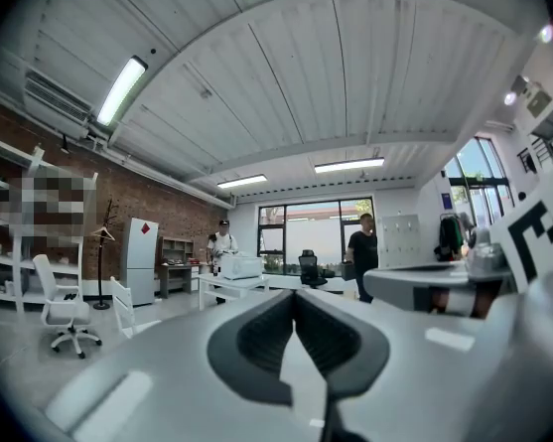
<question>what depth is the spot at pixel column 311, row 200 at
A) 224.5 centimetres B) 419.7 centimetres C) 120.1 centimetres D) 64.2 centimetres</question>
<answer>B</answer>
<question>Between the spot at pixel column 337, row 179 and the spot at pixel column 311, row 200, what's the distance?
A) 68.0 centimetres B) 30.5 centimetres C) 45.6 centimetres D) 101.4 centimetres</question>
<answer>D</answer>
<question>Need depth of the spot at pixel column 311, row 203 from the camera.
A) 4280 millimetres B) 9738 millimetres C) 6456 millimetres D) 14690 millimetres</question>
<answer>A</answer>
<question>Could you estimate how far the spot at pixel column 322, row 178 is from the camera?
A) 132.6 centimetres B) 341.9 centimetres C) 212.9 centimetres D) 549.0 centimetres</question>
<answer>B</answer>
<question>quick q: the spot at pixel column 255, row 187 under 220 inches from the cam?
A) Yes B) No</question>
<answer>A</answer>
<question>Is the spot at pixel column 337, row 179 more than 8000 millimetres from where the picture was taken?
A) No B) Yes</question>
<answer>A</answer>
